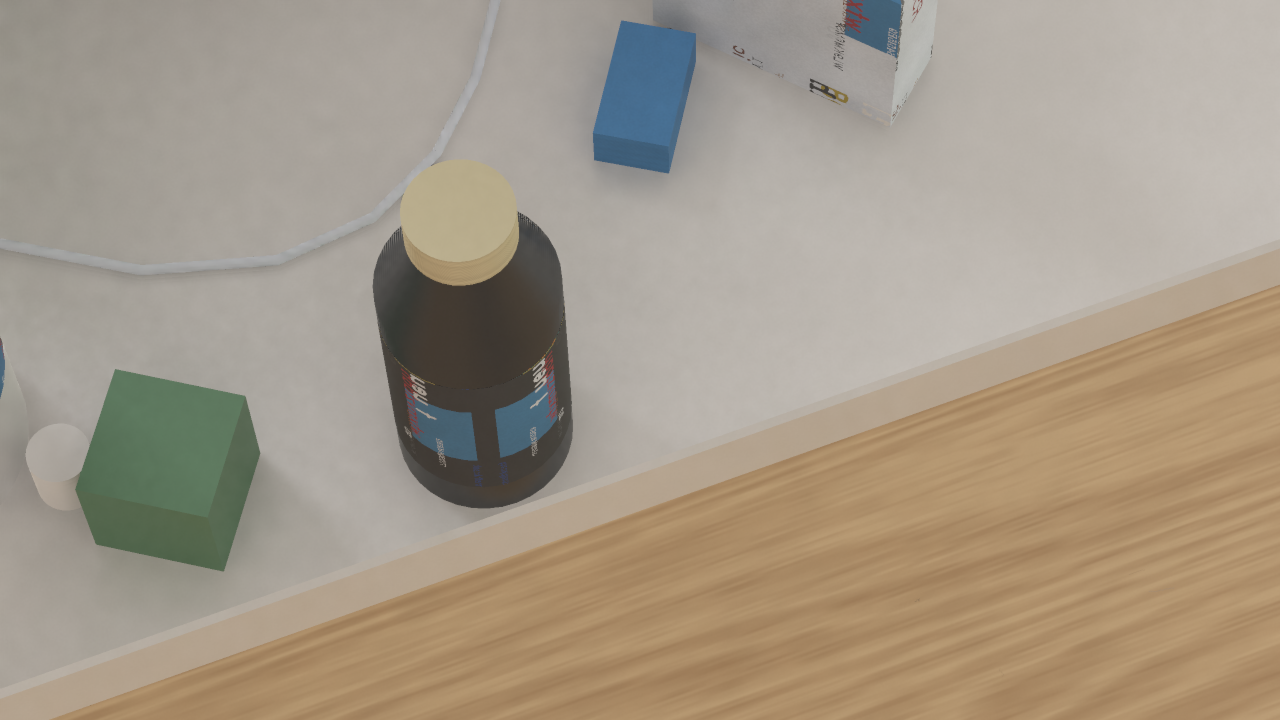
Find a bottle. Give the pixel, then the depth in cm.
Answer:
(474, 339), 93.8 cm

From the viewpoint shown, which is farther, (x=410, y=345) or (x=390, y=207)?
(x=390, y=207)

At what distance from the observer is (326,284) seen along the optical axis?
105.8 centimetres

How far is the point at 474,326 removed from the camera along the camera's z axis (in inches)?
36.82

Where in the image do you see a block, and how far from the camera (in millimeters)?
(644, 97), 1066 millimeters

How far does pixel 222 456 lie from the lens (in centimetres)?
99.2

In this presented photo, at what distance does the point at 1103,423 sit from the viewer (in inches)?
72.90

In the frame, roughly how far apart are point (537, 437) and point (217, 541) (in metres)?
0.094

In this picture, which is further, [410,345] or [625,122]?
[625,122]

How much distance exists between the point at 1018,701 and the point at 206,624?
838mm

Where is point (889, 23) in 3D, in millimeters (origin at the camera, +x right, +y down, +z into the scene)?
(71, -96, 1028)

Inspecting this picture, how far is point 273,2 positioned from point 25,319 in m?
0.128

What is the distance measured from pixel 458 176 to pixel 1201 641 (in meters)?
0.952

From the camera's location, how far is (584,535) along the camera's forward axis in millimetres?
1828

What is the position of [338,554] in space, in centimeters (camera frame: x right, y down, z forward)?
(-8.6, 5.5, 102.0)

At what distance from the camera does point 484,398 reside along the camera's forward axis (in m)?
0.961

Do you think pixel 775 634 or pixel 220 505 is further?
pixel 775 634

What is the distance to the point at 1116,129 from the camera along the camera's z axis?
107.7 cm

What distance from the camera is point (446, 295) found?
0.929 meters
